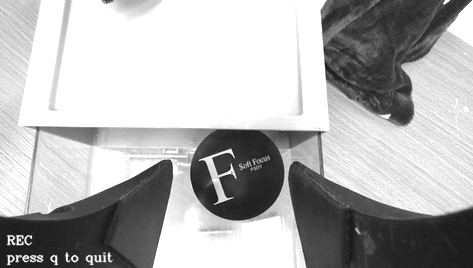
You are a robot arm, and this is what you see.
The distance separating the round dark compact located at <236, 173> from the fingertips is 1 cm.
